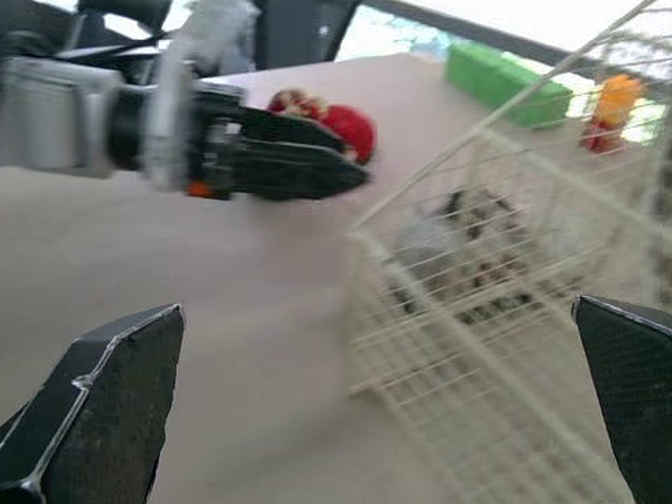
### What's the spatial distance between pixel (379,488) and pixel (489,325)?
[1] 31.4 inches [2] 9.5 inches [3] 17.2 inches [4] 5.2 inches
4

### Say whether pixel (379,488) is located less than 5 inches from the camera that shot this.
[1] No [2] Yes
1

### Going by depth from the camera, is pixel (362,430) the nearer one relative to pixel (129,488)?
[1] No [2] Yes
1

### At what distance from the camera does pixel (236,119) appear?
[1] 11.6 inches [2] 7.7 inches
1

